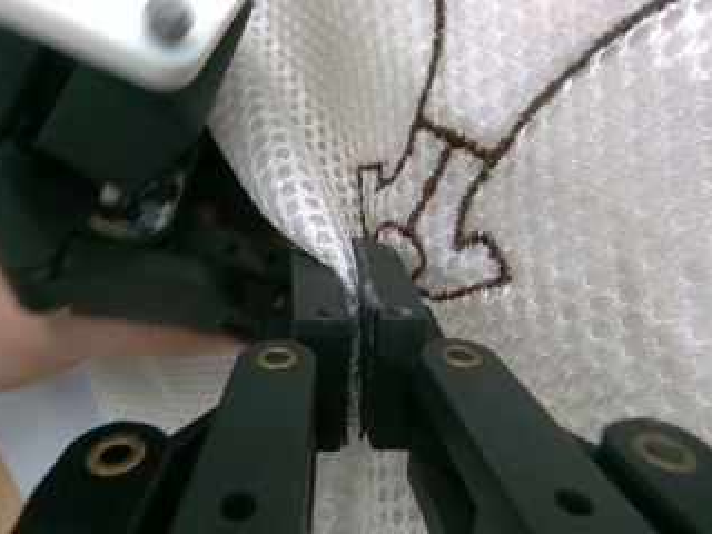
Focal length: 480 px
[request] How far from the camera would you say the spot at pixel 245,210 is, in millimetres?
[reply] 140
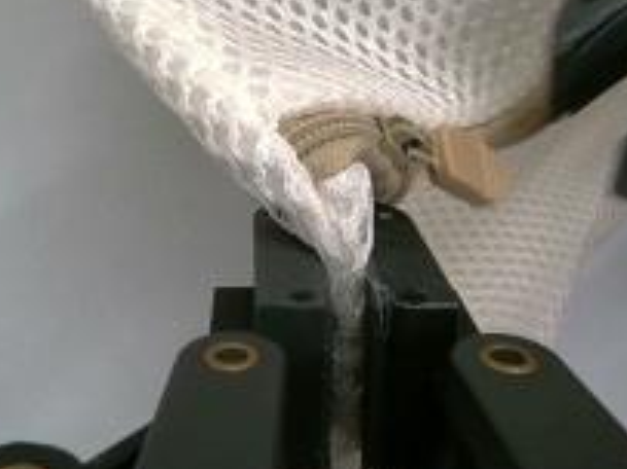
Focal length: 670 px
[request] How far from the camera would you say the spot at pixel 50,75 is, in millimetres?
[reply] 169
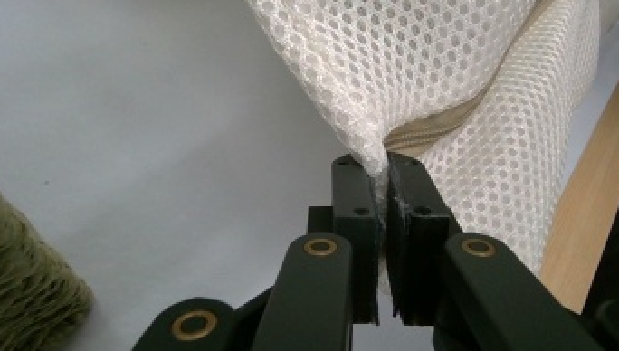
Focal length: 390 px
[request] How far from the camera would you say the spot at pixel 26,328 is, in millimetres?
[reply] 113
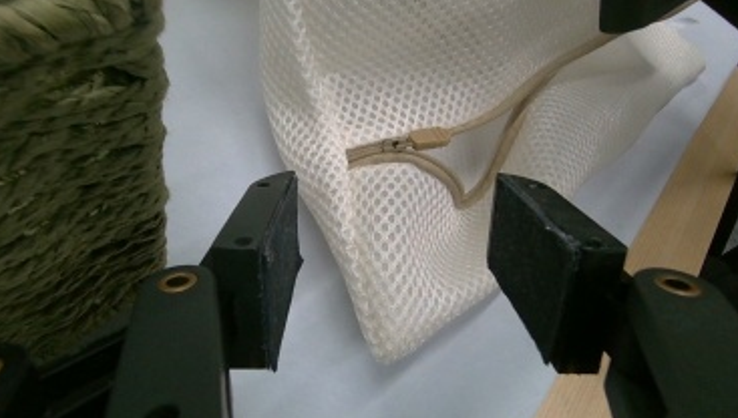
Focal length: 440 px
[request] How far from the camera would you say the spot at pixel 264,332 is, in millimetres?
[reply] 74
